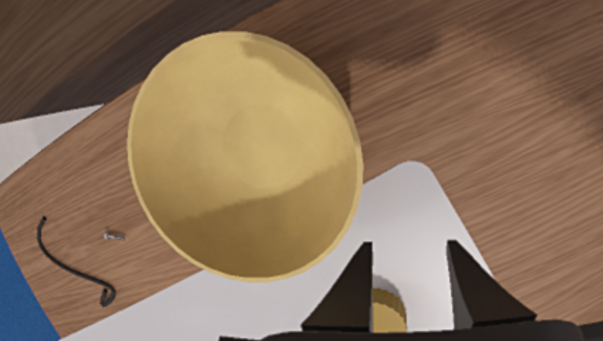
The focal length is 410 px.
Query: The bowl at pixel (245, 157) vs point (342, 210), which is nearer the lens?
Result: point (342, 210)
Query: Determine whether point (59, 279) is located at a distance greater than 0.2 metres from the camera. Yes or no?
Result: yes
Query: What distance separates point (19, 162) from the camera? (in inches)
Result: about 62.7 inches
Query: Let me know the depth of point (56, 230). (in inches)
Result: about 13.7 inches
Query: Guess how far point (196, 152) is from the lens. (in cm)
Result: about 27.2 centimetres
